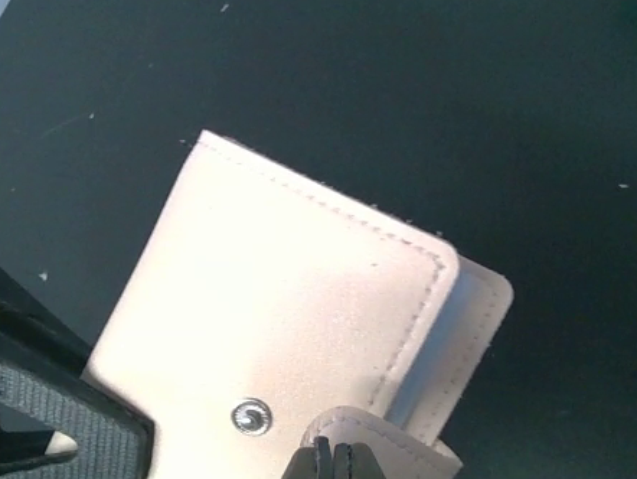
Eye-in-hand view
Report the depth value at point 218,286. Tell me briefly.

Somewhere near 125 mm.

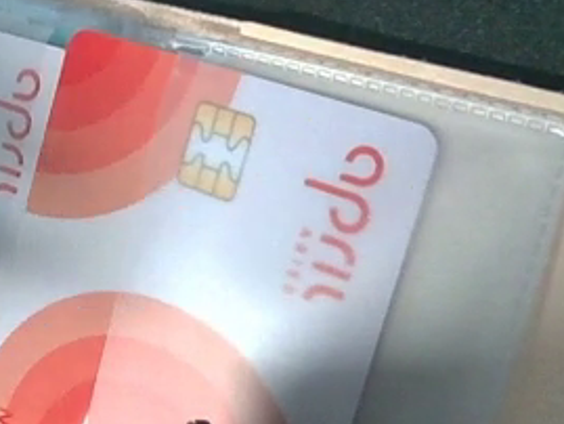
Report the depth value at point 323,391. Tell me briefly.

Somewhere near 96 mm.

